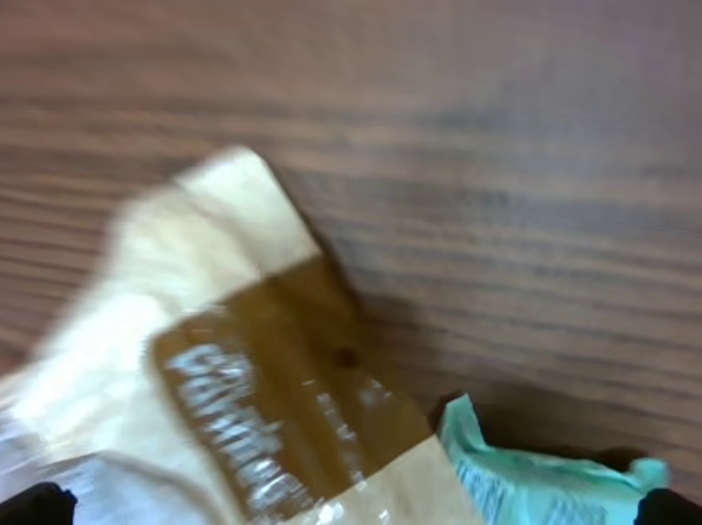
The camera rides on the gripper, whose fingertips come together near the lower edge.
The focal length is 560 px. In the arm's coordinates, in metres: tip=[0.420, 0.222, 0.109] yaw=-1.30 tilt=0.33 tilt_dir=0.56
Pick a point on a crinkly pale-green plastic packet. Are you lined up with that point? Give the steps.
Crinkly pale-green plastic packet: pixel (553, 501)
Where the gripper would land: (392, 391)
Error right in the picture ≈ 0.049 m
Error up in the picture ≈ -0.032 m
Picture right, in the arm's axes = (cos(yaw), sin(yaw)) = (cos(-1.30), sin(-1.30)) = (0.267, -0.964)
Picture up, in the arm's axes = (-sin(yaw), cos(yaw)) = (0.964, 0.267)
Move = error right × picture right + error up × picture up = 0.049 × (0.267, -0.964) + (-0.032) × (0.964, 0.267) = (-0.018, -0.056) m
Goal = tip + move = (0.420, 0.222) + (-0.018, -0.056) = (0.402, 0.166) m
Length of the move = √((-0.018)² + (-0.056)²) = 0.059 m
Lined up (within 0.02 m)? 0.059 ≥ 0.02, so no
